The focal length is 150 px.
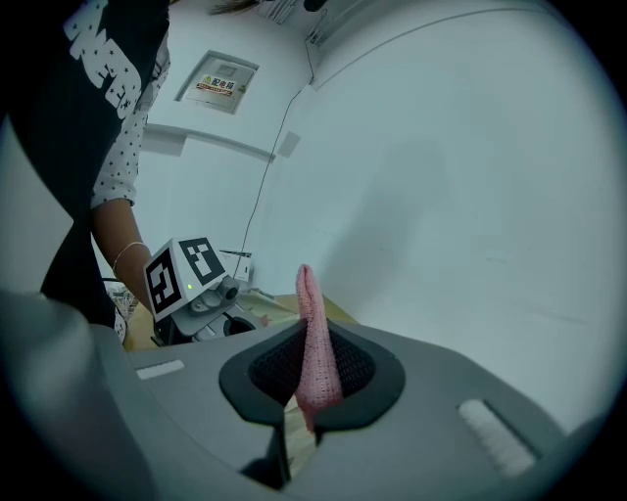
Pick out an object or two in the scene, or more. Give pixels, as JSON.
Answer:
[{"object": "cloth", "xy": [316, 342]}]

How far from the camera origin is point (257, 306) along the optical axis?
0.314m

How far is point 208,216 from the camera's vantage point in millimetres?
907

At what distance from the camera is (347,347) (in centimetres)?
6.8

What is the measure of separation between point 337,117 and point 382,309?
895 mm

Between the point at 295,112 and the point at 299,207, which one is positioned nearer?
the point at 299,207

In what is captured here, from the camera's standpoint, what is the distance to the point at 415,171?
1.084ft

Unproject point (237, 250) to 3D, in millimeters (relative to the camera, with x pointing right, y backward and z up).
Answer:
(-614, -1094, -32)

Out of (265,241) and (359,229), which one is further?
(265,241)

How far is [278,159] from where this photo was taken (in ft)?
3.398

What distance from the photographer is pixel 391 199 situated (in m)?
0.392

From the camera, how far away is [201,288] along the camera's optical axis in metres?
0.120

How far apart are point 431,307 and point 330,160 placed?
68.6 centimetres

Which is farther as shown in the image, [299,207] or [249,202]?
[249,202]

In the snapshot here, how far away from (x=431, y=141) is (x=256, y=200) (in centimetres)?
110.6

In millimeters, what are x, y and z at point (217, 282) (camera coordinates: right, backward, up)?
(-111, -147, -40)

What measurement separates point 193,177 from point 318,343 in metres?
1.202

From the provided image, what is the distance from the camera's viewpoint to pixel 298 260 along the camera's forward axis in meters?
0.752
